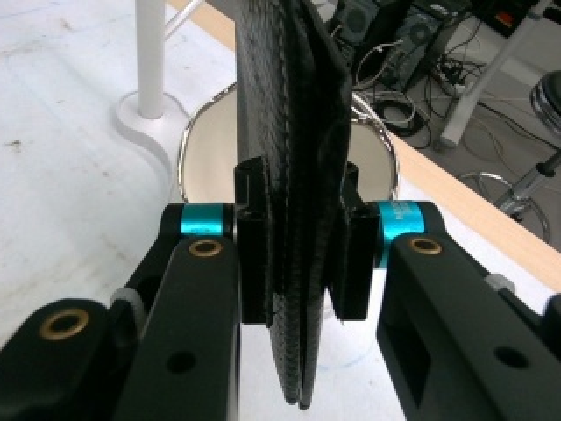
Operator: Let me know the depth of the wallet at [295, 132]. In cm, please.
Robot: 7.5
Operator: Estimate the camera's range to pixel [109, 216]. In cm, please.
Robot: 27.1
Operator: Looking from the camera, how much further away is the bowl at [207, 165] than pixel [423, 256], in cm?
Robot: 16.0
Operator: What's the camera depth reading for pixel [32, 62], in cm?
Robot: 34.7
Operator: Note to self: check how much farther pixel [514, 107] is from the camera than pixel [281, 292]. In cm, please.
Robot: 178.1
Operator: Compute the depth of pixel [298, 216] in camera coordinates. In cm, please.
Robot: 8.4
